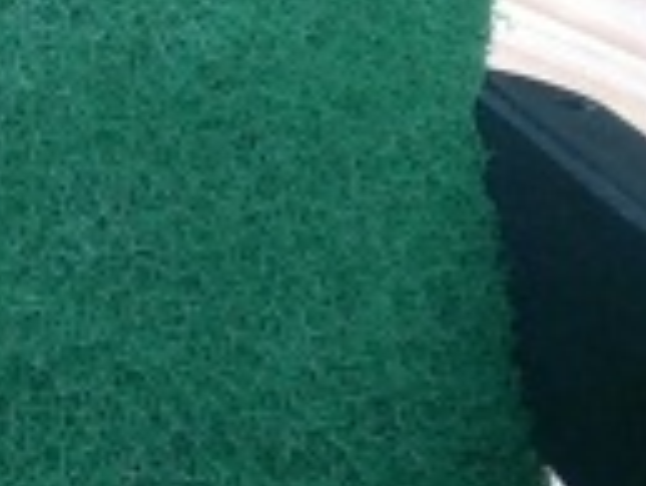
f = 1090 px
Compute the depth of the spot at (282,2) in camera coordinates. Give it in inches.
about 3 inches
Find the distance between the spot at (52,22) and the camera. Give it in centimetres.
about 8 centimetres
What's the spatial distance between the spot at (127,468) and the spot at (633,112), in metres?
about 0.23 metres
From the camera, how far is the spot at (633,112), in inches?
about 11 inches
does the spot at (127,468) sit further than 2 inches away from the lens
yes
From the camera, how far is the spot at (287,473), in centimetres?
about 8 centimetres
